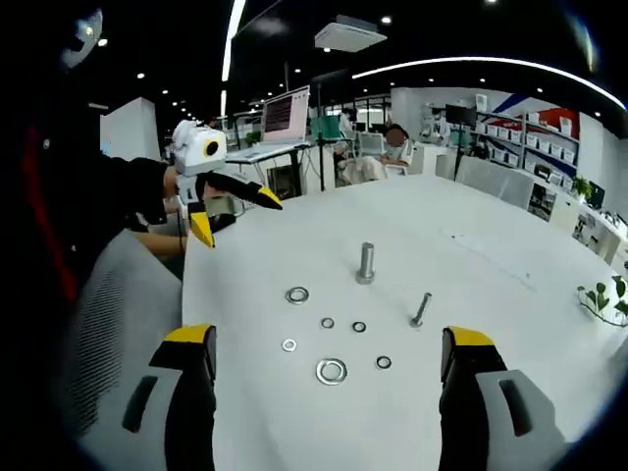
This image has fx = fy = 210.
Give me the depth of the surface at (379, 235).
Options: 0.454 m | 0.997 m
0.454 m
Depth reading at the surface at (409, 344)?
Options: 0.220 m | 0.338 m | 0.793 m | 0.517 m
0.220 m
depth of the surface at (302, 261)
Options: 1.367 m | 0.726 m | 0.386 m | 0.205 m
0.386 m
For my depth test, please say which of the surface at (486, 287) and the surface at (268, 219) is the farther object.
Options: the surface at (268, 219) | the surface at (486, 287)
the surface at (268, 219)
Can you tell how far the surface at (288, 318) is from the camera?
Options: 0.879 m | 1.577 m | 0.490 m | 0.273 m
0.273 m
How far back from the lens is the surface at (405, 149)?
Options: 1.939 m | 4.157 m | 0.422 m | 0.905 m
1.939 m
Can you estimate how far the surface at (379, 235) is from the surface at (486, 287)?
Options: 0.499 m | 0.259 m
0.259 m
